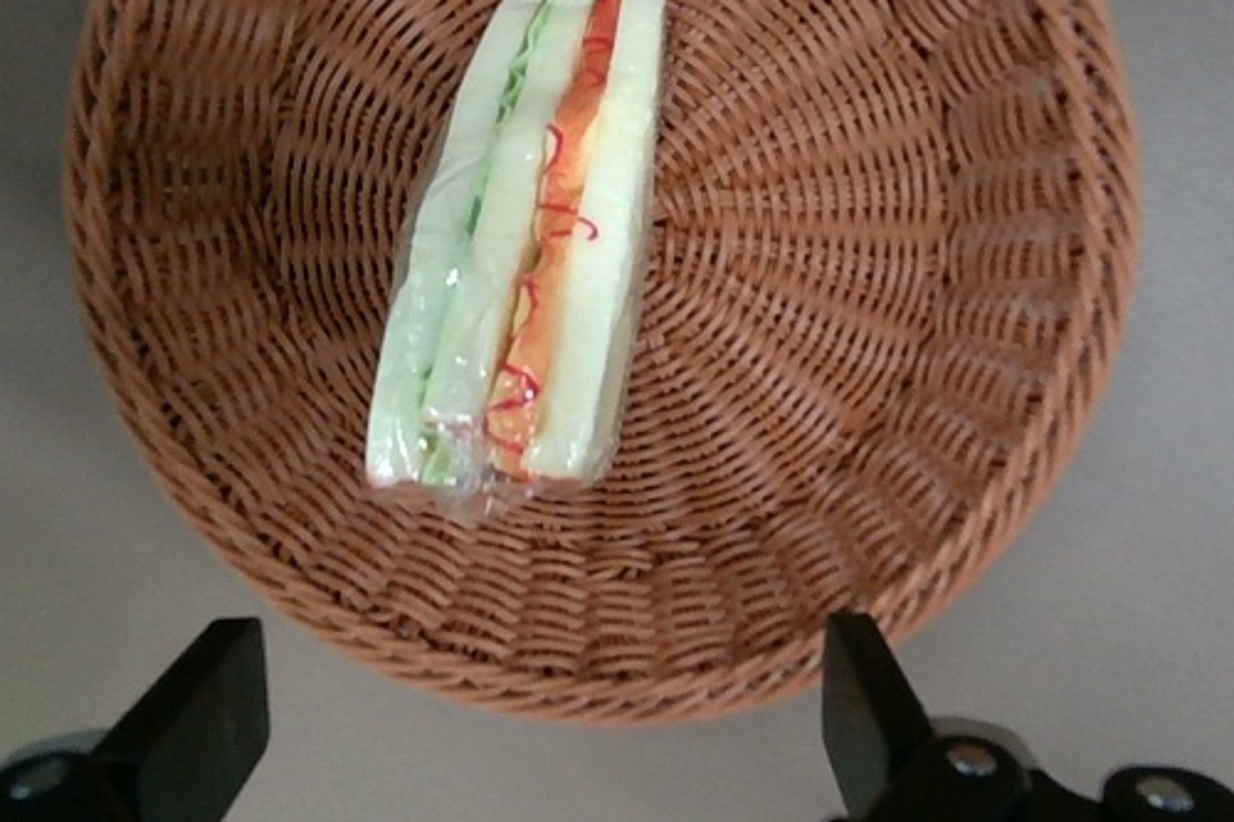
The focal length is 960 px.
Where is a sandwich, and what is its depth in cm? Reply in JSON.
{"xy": [521, 240], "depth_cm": 22.1}
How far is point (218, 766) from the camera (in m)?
0.128
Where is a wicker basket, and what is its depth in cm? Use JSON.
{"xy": [909, 206], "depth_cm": 29.3}
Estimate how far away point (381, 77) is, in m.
0.295
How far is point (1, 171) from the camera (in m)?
0.323
